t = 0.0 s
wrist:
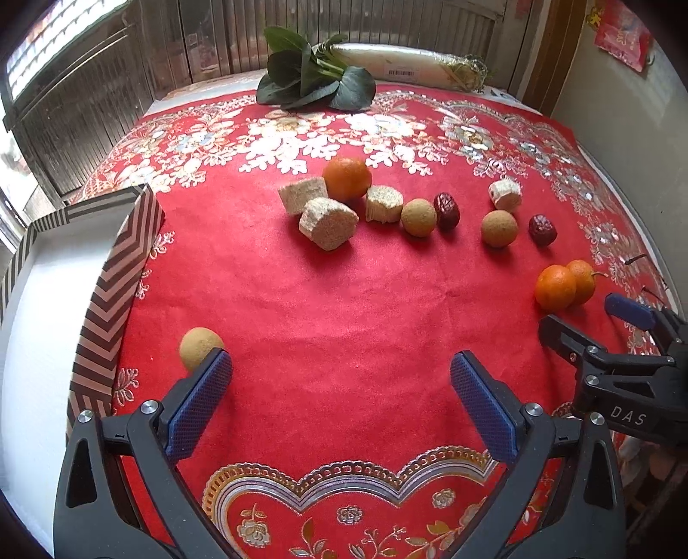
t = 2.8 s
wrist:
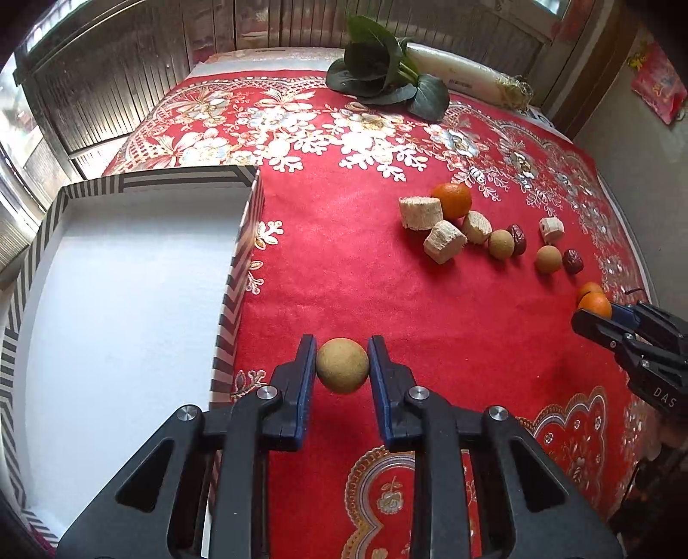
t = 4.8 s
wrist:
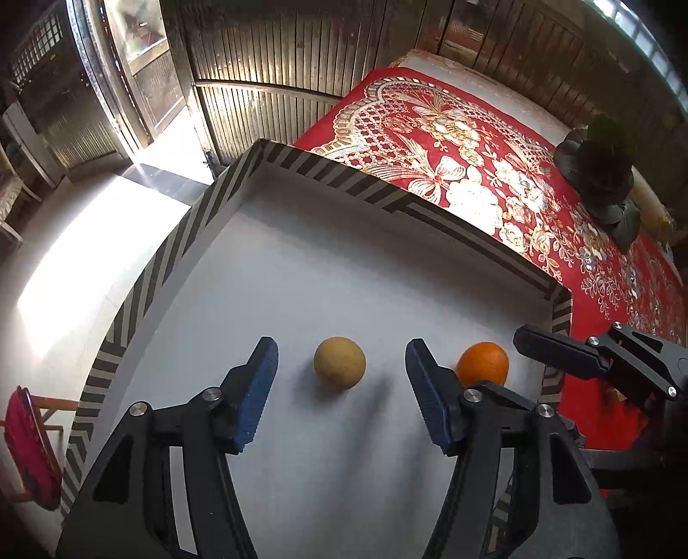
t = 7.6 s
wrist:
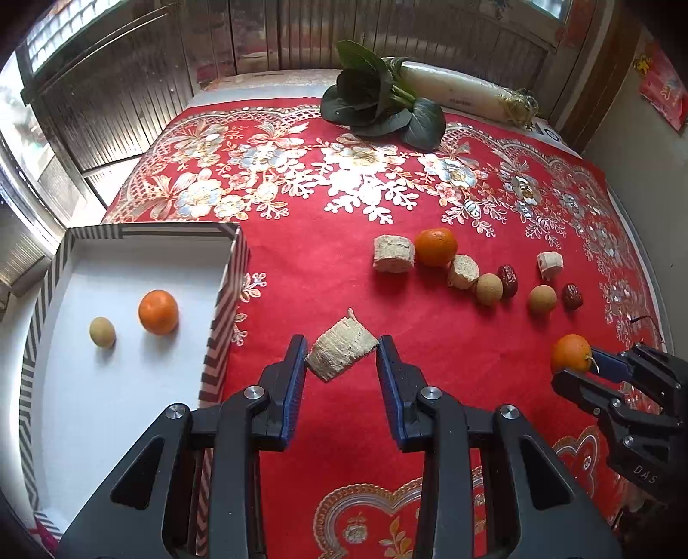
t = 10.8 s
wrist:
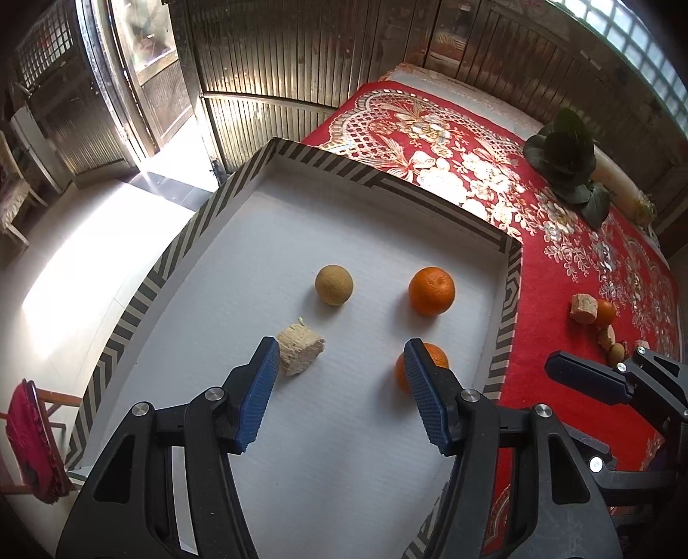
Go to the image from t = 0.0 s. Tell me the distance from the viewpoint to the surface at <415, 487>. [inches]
It's 3.7 inches away.

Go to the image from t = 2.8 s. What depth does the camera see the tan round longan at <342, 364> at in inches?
Looks like 4.1 inches.

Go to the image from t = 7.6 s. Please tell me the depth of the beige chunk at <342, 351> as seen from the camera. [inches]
The depth is 4.0 inches.

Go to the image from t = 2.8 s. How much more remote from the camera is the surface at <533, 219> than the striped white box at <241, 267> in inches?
It's 3.4 inches deeper.

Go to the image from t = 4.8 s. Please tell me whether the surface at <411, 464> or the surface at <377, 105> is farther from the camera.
The more distant is the surface at <377, 105>.

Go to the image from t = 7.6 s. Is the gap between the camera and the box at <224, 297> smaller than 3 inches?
nope

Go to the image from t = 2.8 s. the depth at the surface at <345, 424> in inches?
I'd estimate 5.2 inches.

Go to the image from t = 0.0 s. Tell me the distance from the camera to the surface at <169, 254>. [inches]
It's roughly 6.2 inches from the lens.

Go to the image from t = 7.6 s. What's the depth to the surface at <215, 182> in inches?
Looks like 9.3 inches.

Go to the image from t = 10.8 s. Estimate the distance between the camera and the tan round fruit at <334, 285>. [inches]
The camera is 6.3 inches from the tan round fruit at <334, 285>.

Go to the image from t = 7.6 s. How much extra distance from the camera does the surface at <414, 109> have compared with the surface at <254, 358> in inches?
I'd say 4.1 inches.

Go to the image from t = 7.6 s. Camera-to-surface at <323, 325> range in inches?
That's 7.1 inches.

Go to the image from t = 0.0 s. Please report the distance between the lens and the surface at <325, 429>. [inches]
That's 4.3 inches.

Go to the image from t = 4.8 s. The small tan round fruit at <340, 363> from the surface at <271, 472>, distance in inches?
About 2.8 inches apart.

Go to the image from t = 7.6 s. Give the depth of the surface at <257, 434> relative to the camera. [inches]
2.6 inches, roughly.

